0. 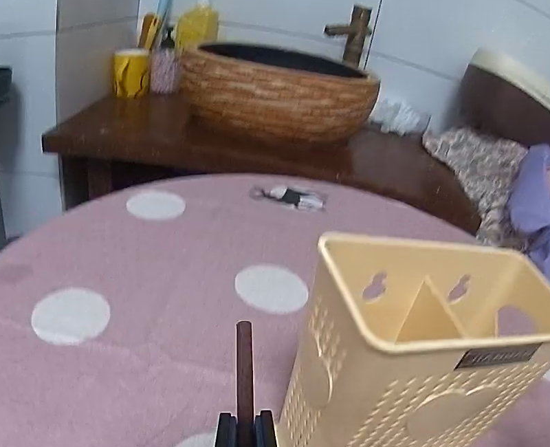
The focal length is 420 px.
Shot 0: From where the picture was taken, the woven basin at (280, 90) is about 64 cm away.
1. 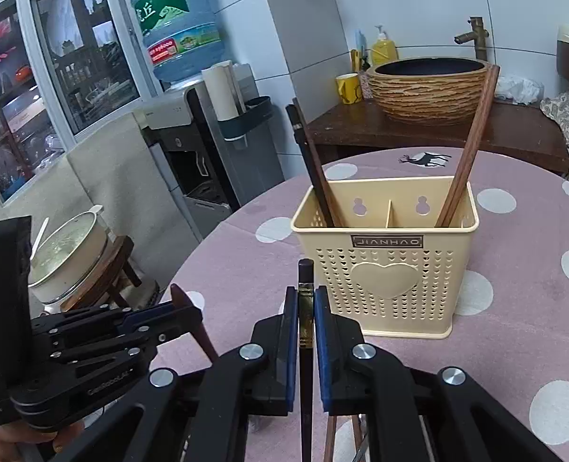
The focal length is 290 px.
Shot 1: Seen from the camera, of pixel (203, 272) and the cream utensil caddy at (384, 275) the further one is pixel (203, 272).
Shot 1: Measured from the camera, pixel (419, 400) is 6 cm away.
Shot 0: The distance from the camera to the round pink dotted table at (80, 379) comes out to 27 cm.
